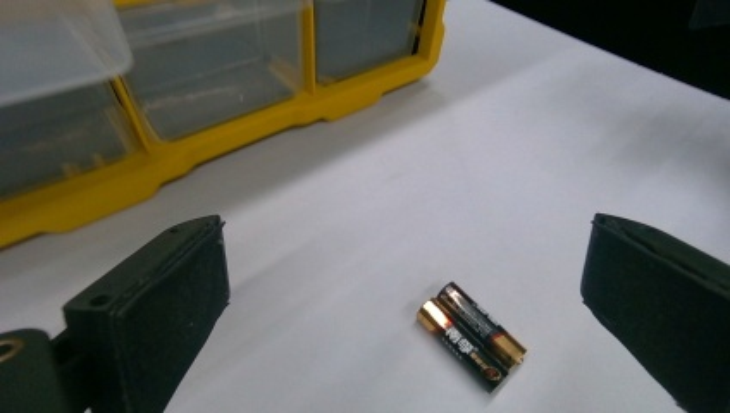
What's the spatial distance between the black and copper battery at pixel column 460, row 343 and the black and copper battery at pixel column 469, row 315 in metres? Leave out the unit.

0.016

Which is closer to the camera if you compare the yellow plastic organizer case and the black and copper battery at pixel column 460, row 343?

black and copper battery

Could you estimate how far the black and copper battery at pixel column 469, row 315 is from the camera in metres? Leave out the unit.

0.190

